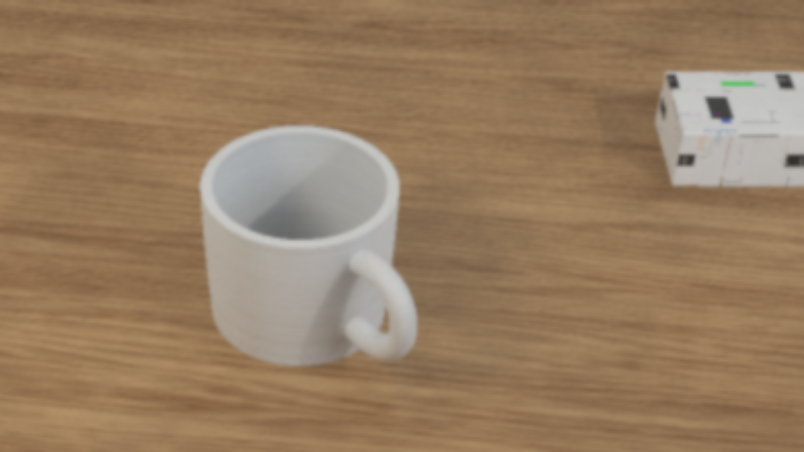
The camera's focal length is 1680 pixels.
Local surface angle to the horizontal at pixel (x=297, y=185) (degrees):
88
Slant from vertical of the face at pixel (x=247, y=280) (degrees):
2
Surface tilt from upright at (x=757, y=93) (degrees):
90
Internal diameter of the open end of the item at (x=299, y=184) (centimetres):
6.7
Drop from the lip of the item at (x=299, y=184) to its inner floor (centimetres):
5.9
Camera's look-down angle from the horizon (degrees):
39
